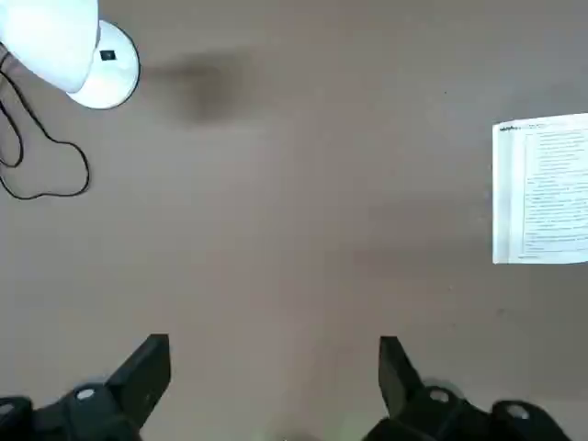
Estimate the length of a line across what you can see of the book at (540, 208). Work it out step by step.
Real size: about 24.6 cm
Edge pixels: (540, 118), (540, 263)
Size in pixels = 263 - 118 = 145 px
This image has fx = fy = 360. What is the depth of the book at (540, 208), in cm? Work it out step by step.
Depth = focal length * real size / size in pixels = 360 * 24.6 / 145 = 61.1 cm
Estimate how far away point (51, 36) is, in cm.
31.9
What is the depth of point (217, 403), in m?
0.692
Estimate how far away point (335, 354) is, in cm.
66.5
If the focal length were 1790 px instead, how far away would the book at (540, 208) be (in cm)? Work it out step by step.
Depth = focal length * real size / size in pixels = 1790 * 24.6 / 145 = 303.7 cm
